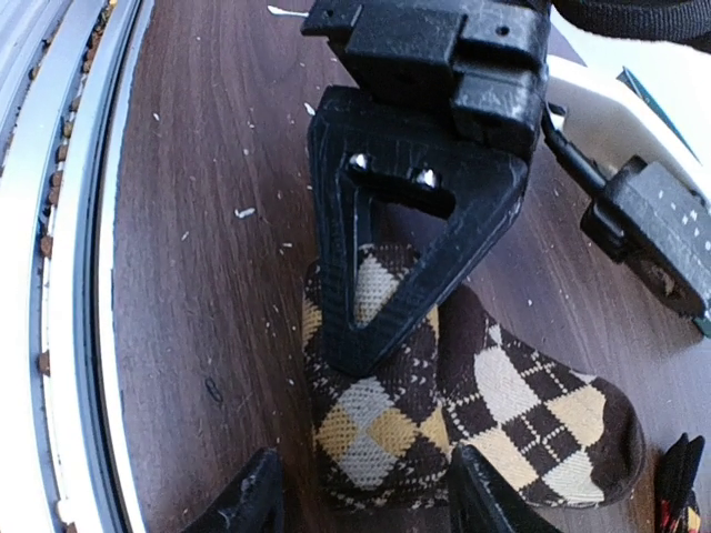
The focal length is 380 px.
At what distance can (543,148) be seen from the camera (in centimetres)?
28.7

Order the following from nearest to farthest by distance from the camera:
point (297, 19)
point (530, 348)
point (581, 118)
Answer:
point (581, 118)
point (530, 348)
point (297, 19)

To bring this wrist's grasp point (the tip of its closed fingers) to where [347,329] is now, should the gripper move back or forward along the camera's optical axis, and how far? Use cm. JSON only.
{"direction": "forward", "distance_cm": 2.1}

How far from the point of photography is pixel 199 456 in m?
0.103

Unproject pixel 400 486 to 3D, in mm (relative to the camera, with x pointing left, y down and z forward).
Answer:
(-11, 61, 90)

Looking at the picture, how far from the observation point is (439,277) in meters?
0.101

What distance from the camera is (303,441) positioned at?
0.391 ft

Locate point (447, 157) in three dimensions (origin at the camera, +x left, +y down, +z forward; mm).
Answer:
(-23, -28, 96)

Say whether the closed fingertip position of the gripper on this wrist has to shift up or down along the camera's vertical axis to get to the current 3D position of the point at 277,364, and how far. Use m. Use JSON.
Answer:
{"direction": "up", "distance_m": 0.019}

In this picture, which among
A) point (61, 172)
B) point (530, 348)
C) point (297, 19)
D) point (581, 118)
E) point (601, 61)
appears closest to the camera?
point (581, 118)

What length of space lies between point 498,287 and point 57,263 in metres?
0.200

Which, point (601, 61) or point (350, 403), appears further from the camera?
point (601, 61)

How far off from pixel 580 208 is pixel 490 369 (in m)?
0.196

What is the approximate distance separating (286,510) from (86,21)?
264 mm

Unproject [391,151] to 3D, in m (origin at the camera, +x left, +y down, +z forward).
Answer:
(-0.009, -0.031, 0.102)

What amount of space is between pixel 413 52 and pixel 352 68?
0.020 m

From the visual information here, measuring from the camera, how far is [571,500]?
13.7cm

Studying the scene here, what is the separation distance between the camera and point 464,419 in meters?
0.137

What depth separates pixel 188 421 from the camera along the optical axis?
0.106 meters

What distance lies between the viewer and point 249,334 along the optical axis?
12.7cm

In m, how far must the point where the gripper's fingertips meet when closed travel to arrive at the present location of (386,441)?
0.009

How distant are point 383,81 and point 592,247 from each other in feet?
0.804

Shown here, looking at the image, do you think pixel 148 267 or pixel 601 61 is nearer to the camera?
pixel 148 267

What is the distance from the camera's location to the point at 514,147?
8.3 cm

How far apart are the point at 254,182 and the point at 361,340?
84mm

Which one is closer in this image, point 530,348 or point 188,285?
point 188,285

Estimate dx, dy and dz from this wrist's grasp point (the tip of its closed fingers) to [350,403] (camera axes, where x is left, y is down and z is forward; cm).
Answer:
(0.5, -1.4, 1.4)
